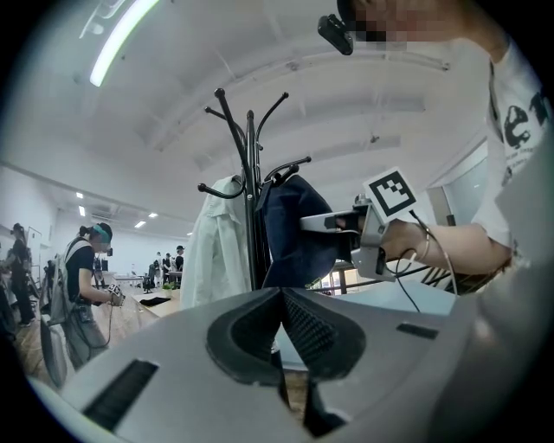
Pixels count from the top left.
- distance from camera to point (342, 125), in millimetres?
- Roughly 2247 mm from the viewpoint.
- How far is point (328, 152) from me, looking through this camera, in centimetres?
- Looks like 302.3 cm.
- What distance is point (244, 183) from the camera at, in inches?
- About 13.0 in.
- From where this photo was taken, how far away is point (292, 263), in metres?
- Close to 0.206 m.
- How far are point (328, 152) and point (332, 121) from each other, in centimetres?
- About 91.4 cm apart.
